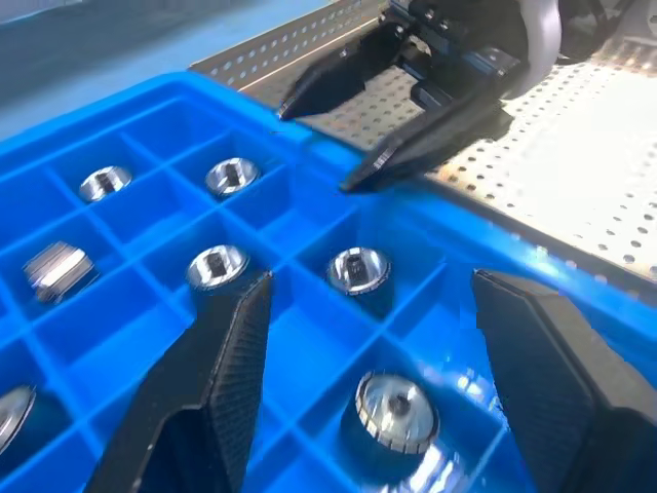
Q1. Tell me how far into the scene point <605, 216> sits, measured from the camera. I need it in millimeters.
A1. 273 millimeters.

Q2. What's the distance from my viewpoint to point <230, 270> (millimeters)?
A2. 202 millimeters.

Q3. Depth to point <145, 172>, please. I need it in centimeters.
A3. 26.3 centimeters.

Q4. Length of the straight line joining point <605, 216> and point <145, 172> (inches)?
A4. 12.3 inches.

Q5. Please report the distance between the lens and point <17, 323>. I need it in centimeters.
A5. 17.8 centimeters.

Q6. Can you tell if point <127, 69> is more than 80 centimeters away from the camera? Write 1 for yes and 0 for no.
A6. 0

